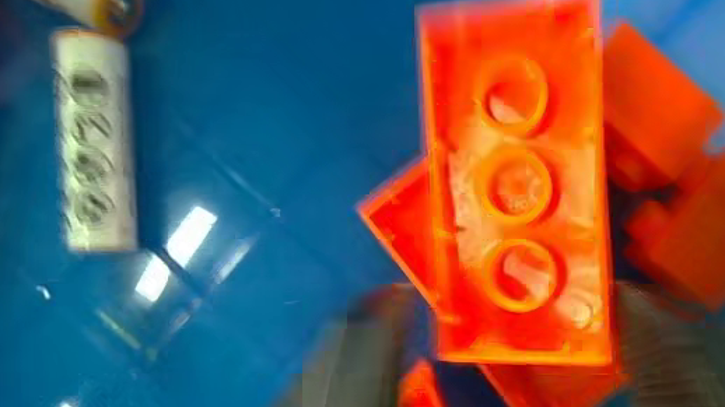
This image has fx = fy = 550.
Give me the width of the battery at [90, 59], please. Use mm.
18mm, roughly.

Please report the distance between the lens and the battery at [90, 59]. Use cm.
The camera is 14.0cm from the battery at [90, 59].

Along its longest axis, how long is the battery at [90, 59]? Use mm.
Approximately 57mm.

